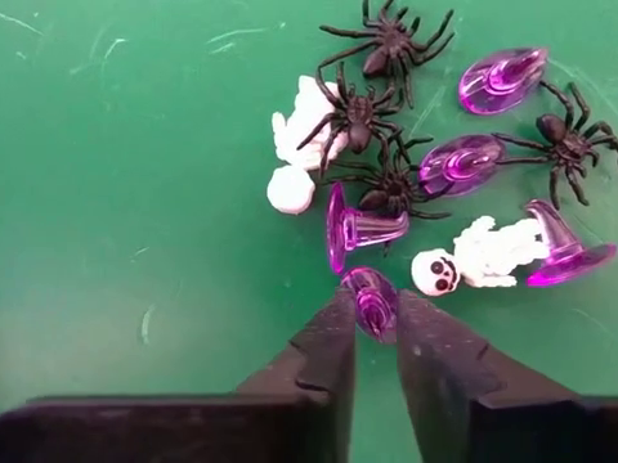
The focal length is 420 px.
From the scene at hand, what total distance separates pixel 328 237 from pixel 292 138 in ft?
0.09

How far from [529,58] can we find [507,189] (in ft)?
0.11

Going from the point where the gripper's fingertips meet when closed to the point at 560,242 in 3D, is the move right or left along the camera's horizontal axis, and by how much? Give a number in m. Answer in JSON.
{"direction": "right", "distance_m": 0.049}

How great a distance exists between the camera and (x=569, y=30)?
4.25 inches

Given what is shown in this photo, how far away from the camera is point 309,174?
113 millimetres

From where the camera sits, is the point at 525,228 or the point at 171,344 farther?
the point at 171,344

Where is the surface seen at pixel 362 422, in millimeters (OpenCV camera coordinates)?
(16, 58, 124)

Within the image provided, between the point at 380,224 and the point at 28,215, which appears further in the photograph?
the point at 28,215

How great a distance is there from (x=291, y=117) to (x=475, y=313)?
75 mm

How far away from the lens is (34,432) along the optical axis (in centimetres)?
3.7

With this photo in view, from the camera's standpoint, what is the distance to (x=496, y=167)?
11.0 cm

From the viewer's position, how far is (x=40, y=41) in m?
0.13

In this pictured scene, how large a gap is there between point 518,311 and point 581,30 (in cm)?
8.0

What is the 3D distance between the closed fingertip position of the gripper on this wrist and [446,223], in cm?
3.1

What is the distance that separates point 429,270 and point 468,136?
0.127 feet

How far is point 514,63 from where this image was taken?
0.350 feet

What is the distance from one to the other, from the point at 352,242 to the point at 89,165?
0.08 m

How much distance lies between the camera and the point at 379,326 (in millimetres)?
114

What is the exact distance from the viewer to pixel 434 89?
0.11 m

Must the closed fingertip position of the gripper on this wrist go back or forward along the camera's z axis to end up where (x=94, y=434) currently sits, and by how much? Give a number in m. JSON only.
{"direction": "back", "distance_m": 0.072}

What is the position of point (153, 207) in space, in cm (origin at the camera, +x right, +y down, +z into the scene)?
(-4.6, -0.7, 12.7)

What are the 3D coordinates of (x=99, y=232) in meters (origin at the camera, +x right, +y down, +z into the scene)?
(-0.063, 0.000, 0.130)

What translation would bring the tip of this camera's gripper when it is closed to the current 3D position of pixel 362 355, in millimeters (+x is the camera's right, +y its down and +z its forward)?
(-2, 17, 14)

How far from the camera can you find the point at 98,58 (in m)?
0.12
